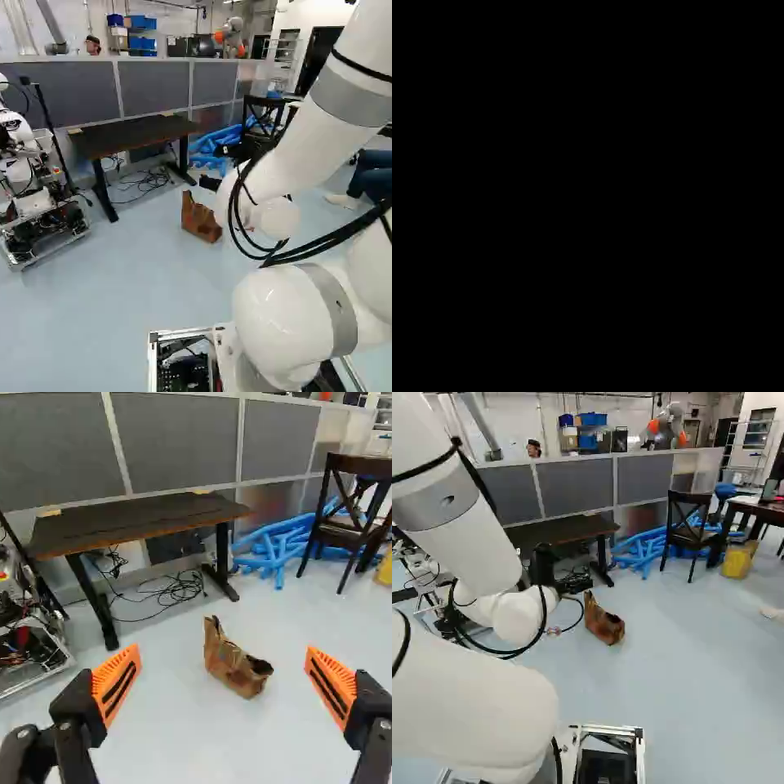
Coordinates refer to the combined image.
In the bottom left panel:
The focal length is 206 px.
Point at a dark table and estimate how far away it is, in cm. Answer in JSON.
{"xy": [138, 520], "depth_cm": 105.4}
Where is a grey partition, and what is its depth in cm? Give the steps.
Pixel: (177, 439)
Edges: (121, 443), (237, 438)
Span in pixels = sqrt((237 - 121)**2 + (443 - 438)**2) = 116 px
Actual span ~ 80.7 cm
Distance = focal length * actual span / span in pixels = 206 * 80.7 / 116 = 143.3 cm
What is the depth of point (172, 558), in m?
1.79
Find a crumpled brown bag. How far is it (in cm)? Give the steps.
Pixel: (230, 661)
Edges: (204, 637), (263, 689)
Span in pixels = sqrt((263 - 204)**2 + (689 - 637)**2) = 79 px
Actual span ~ 37.4 cm
Distance = focal length * actual span / span in pixels = 206 * 37.4 / 79 = 97.5 cm
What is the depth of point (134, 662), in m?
0.17
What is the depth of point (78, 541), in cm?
86.2
